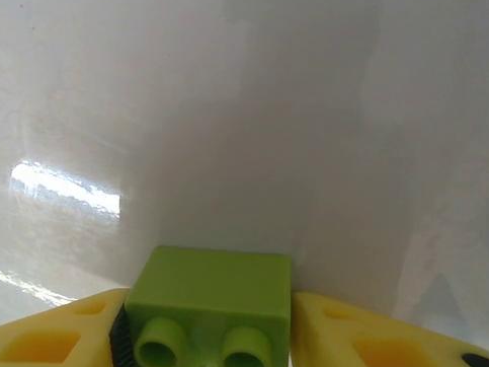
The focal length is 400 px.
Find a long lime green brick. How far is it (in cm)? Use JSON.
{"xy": [209, 312], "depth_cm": 7.4}
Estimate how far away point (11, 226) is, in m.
0.099
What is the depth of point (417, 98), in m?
0.070
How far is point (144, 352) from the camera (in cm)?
7.6
